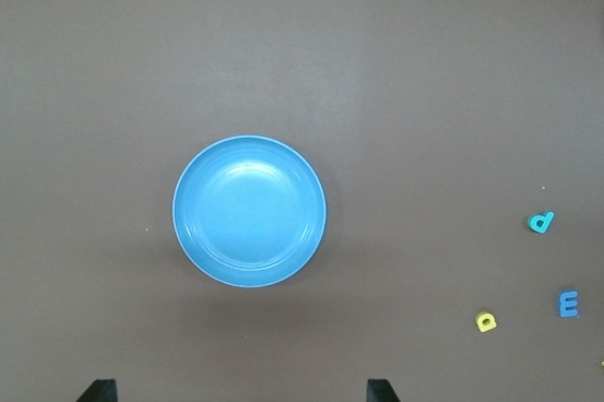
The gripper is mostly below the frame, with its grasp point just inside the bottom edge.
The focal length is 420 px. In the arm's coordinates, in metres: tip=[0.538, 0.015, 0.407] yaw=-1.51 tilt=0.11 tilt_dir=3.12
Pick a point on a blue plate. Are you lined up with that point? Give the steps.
Blue plate: at (248, 208)
Going straight down, the gripper lands at: (264, 215)
Error right in the picture ≈ -0.020 m
Error up in the picture ≈ 0.009 m
Picture right, in the arm's axes = (cos(yaw), sin(yaw)) = (cos(-1.51), sin(-1.51)) = (0.061, -0.998)
Picture up, in the arm's axes = (-sin(yaw), cos(yaw)) = (0.998, 0.061)
Move = error right · picture right + error up · picture up = -0.020 · (0.061, -0.998) + 0.009 · (0.998, 0.061) = (0.008, 0.021) m
Target = tip + move = (0.538, 0.015) + (0.008, 0.021) = (0.546, 0.036) m
Length of the move = √(0.008² + 0.021²) = 0.022 m
Lined up (within 0.02 m)? 0.022 ≥ 0.02, so no
